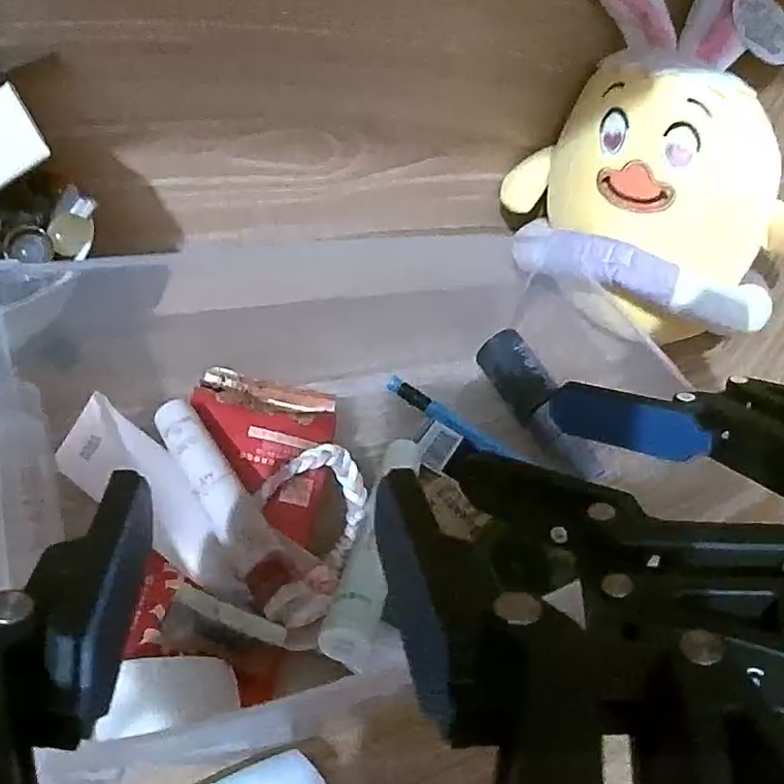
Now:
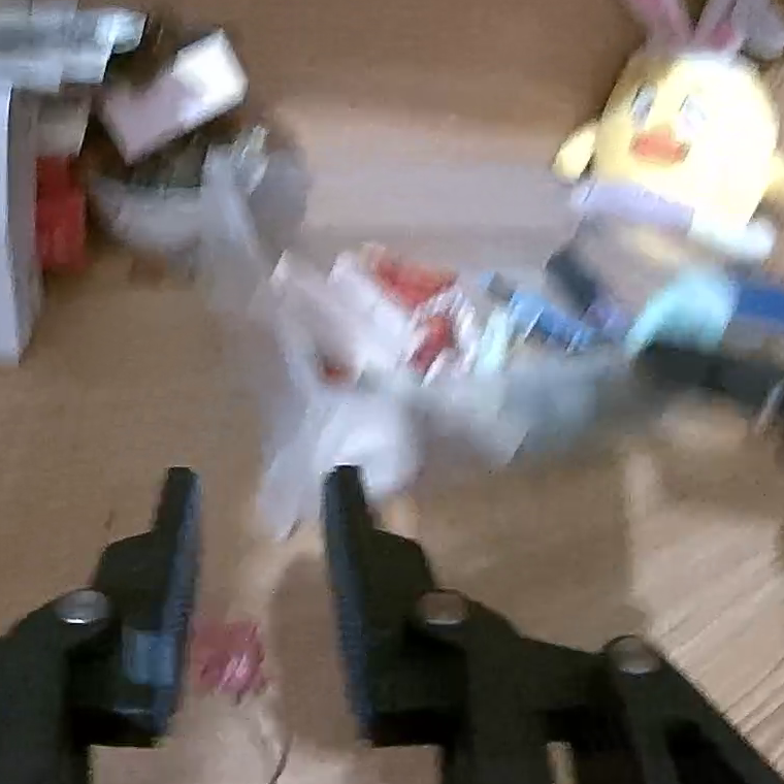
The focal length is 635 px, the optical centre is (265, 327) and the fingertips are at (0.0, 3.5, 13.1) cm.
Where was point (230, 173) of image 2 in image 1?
out of view
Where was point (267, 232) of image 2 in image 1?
[63, 347]
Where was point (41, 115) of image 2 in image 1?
out of view
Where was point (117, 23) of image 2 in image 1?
out of view
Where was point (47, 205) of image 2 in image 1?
out of view
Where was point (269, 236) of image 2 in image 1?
[67, 352]
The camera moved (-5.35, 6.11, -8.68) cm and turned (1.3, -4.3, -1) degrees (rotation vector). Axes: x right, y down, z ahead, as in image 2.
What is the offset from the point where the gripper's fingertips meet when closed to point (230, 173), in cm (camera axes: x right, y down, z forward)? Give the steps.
Same point in image 1: out of view, so can't triangulate
Depth by eye ≈ 28.6 cm
Right of the camera ≈ -1.6 cm
Down from the camera ≈ -7.1 cm
Offset = (right, down, depth) − fingertips = (-1.6, -7.1, 28.6) − (0.0, 3.5, 13.1) = (-1.6, -10.6, 15.5) cm
Between the fingers? no
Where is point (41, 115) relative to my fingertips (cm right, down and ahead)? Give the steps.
Same point in image 1: out of view, so can't triangulate
Depth by eye ≈ 26.6 cm
Right of the camera ≈ -10.2 cm
Down from the camera ≈ -9.7 cm
Offset = (right, down, depth) − fingertips = (-10.2, -9.7, 26.6) − (0.0, 3.5, 13.1) = (-10.2, -13.2, 13.5) cm
Between the fingers? no
